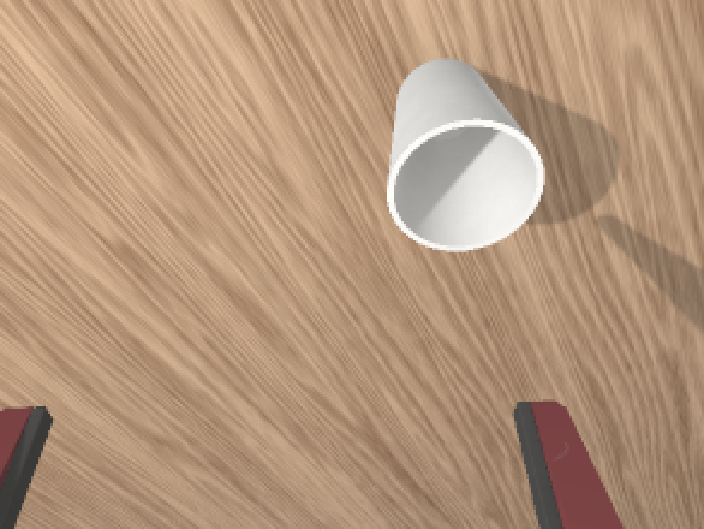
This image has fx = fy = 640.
Q: fingertips—the cup at x=460, y=167 distance? Use a full sentence.
A: The separation between the fingertips and the cup at x=460, y=167 measures 25.0 cm.
Q: Would you need to slide right to line up with pixel x=412, y=388? True or false?
A: True
Q: Pixel x=356, y=234 — left of the gripper or not? True or false?
A: False
